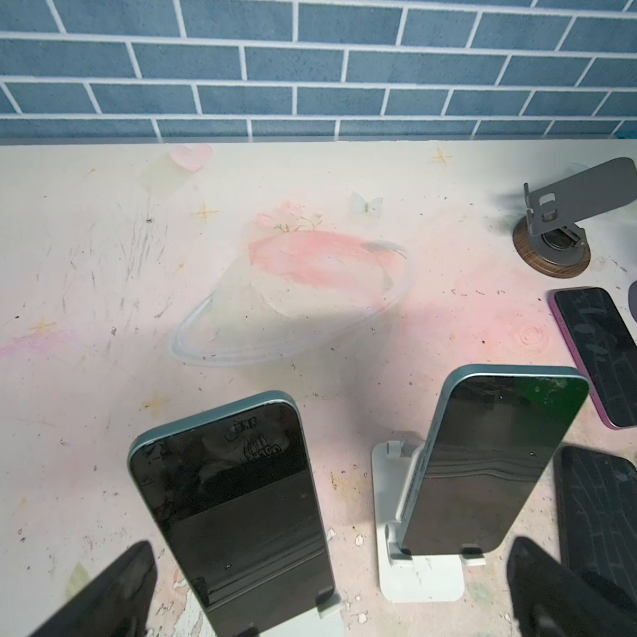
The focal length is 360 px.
- Tell me whether the teal phone at [230, 512] sits left of the fingers. Answer yes or no.
- yes
- How far is the teal phone at [230, 512] from where the picture was taken in metres? Use a full sentence.
- The distance from the camera to the teal phone at [230, 512] is 0.166 m.
